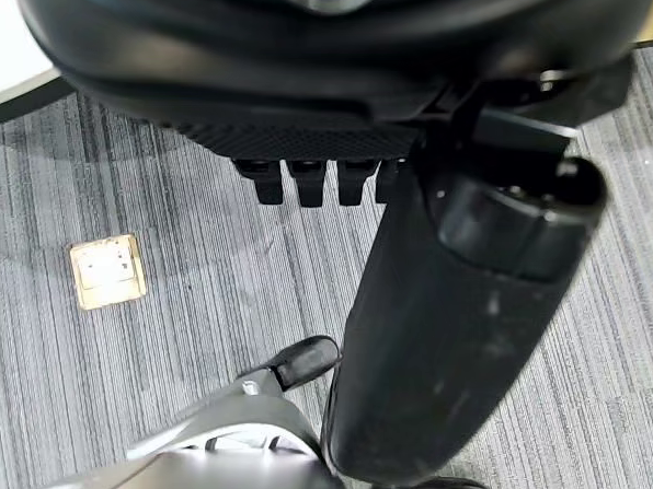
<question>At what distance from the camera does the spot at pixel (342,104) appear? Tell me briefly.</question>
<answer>Somewhere near 5.4 cm.</answer>
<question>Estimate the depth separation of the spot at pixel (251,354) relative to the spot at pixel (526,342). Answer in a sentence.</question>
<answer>It's 54.2 cm farther away.</answer>
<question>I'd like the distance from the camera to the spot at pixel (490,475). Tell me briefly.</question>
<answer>Close to 56.4 cm.</answer>
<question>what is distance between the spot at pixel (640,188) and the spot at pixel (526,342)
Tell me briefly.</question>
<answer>Around 84.0 cm.</answer>
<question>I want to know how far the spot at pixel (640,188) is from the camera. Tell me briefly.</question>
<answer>Depth: 64.0 cm.</answer>
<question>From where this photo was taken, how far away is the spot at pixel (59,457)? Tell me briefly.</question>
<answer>57.0 cm or so.</answer>
